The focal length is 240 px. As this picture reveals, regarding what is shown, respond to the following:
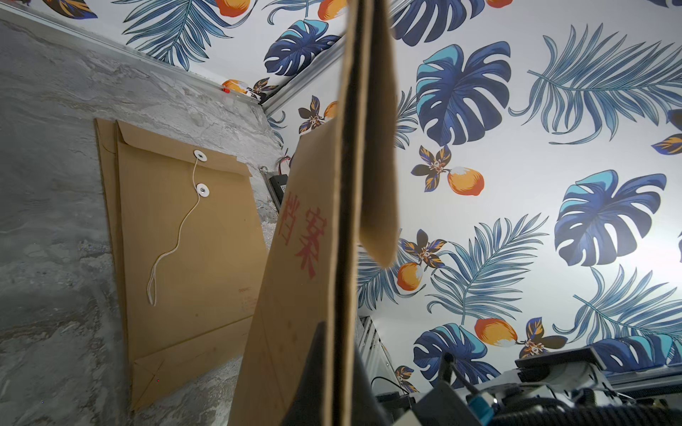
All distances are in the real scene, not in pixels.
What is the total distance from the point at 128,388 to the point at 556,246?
824 mm

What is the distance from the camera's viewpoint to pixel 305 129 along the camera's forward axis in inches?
31.34

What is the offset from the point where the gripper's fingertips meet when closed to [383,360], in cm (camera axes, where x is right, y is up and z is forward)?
(14.6, -40.6, 63.8)

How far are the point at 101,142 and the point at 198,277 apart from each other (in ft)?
0.69

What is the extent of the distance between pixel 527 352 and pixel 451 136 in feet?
1.87

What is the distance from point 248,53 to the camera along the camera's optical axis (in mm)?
597

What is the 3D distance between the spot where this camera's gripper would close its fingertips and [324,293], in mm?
16

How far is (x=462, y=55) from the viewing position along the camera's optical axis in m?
0.62

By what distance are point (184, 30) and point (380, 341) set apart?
35.90 inches

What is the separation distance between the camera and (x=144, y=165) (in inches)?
13.63

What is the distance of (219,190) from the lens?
449 mm

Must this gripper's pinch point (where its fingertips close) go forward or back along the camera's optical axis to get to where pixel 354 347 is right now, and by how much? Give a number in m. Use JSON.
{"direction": "back", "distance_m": 0.018}

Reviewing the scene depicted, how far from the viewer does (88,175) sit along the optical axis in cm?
28.8

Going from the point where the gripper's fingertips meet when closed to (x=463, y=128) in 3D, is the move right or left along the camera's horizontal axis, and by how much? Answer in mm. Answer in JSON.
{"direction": "right", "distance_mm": 338}

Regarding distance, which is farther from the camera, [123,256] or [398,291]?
[398,291]

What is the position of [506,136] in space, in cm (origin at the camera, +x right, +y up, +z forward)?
(42.9, 15.2, 59.8)

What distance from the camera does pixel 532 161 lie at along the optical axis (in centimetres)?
58.2

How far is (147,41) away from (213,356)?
1.733 feet

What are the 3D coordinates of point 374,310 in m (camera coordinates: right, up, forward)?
(0.126, -0.331, 0.775)

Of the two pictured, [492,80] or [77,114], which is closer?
[77,114]

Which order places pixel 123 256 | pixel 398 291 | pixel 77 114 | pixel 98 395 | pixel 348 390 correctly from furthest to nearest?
pixel 398 291, pixel 77 114, pixel 123 256, pixel 98 395, pixel 348 390

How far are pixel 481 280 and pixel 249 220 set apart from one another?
616 mm

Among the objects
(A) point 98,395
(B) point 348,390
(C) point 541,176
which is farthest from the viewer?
(C) point 541,176

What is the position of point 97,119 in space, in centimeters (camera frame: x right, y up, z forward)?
(-32.1, 10.4, 32.1)

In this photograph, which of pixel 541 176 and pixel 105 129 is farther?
pixel 541 176

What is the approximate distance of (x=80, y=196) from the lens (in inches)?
10.76

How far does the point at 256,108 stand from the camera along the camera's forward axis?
28.44 inches
